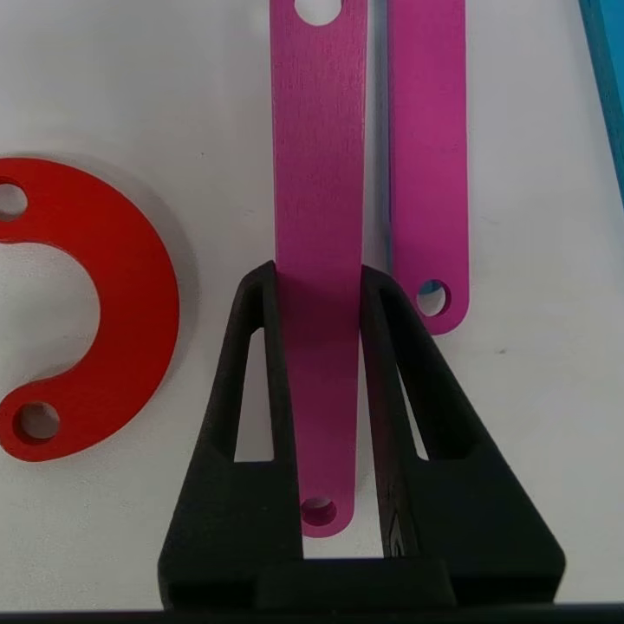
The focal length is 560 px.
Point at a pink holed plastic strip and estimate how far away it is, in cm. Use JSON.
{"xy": [317, 53], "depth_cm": 10.5}
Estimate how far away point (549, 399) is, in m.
0.160
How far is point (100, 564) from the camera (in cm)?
13.4
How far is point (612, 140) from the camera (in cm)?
16.2
